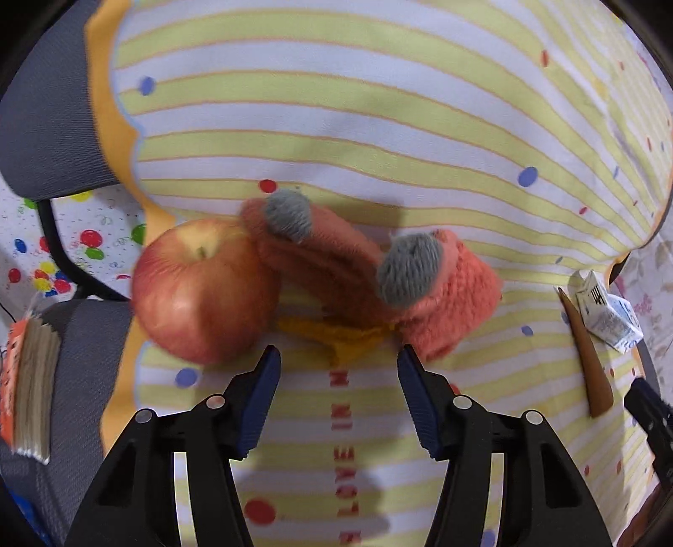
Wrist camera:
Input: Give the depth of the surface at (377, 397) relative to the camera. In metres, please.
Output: 0.127 m.
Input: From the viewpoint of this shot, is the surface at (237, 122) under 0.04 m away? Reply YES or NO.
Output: NO
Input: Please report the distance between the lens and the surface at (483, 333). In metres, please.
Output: Somewhere near 0.172 m.
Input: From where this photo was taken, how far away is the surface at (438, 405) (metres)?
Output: Looks like 0.075 m.
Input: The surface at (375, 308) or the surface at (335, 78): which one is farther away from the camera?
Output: The surface at (375, 308) is further away.
